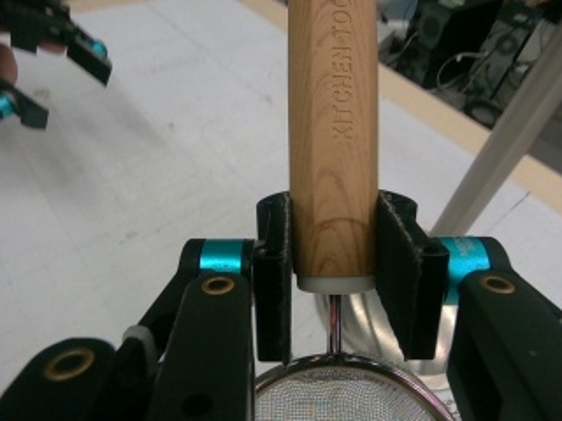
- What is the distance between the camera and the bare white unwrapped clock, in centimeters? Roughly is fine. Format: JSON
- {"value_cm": null}
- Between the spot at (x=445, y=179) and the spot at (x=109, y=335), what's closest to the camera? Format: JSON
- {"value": "spot at (x=109, y=335)"}
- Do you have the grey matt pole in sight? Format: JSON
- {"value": true}
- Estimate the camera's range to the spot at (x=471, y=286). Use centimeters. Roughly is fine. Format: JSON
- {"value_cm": 6}
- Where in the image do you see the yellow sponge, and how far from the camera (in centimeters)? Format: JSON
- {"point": null, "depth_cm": null}
